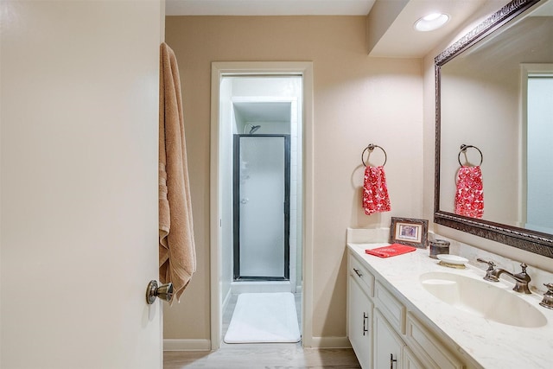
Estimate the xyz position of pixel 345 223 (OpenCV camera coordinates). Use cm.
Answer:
(53, 30, 204)

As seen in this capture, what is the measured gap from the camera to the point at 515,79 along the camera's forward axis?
3.97 feet

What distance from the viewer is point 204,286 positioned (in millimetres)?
2041

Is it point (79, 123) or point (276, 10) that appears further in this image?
point (276, 10)

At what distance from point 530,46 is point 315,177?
1307 mm

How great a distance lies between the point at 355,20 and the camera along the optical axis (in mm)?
2016

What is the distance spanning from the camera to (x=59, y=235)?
1.39 feet

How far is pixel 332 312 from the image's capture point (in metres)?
2.04

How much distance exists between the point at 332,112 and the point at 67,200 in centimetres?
185

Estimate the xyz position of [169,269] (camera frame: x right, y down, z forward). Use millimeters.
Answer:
(-406, 322, 1011)

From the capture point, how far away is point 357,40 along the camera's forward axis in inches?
79.6

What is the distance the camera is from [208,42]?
6.63ft

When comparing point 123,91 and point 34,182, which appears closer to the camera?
point 34,182

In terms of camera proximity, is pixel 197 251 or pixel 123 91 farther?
pixel 197 251

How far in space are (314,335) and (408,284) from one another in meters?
1.12

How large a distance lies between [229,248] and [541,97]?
268 cm

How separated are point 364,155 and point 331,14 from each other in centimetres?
109

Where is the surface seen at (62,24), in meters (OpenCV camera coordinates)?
(-0.35, -0.26, 0.43)

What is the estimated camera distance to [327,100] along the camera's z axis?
6.64 ft

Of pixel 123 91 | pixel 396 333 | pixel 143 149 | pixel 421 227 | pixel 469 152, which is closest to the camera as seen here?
pixel 123 91

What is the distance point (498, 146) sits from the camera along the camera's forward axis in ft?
4.29

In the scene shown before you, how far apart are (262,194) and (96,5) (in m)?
2.87

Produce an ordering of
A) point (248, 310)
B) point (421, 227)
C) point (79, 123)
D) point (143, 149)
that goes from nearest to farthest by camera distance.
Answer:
point (79, 123), point (143, 149), point (421, 227), point (248, 310)
